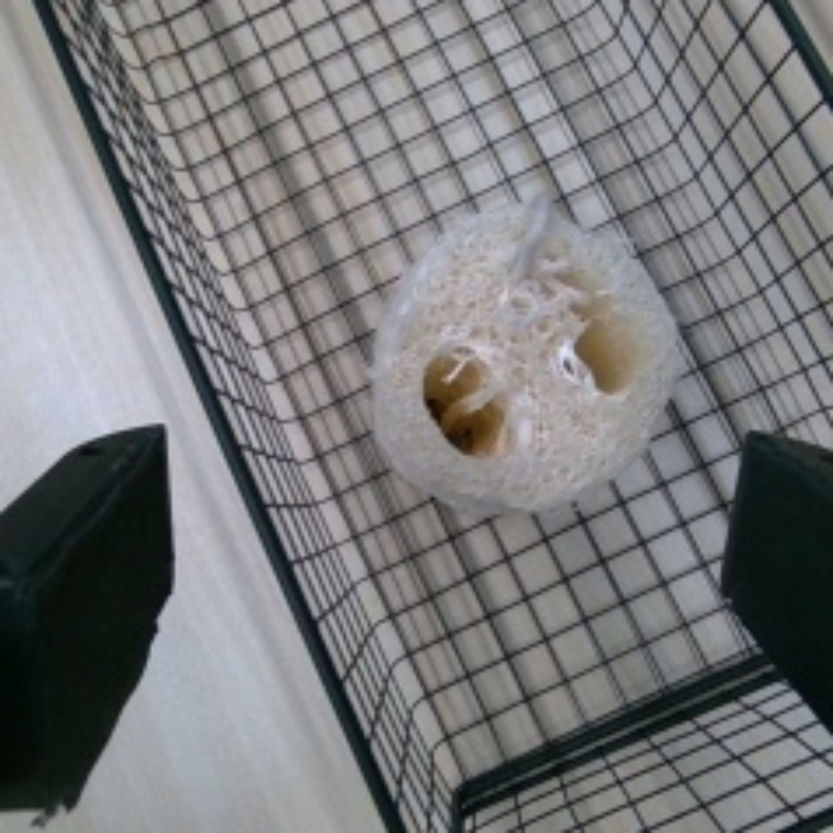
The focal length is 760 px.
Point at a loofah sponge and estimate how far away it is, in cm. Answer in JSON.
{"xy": [526, 341], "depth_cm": 15.4}
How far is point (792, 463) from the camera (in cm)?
8.5
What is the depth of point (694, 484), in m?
0.23
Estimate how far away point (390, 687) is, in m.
0.23
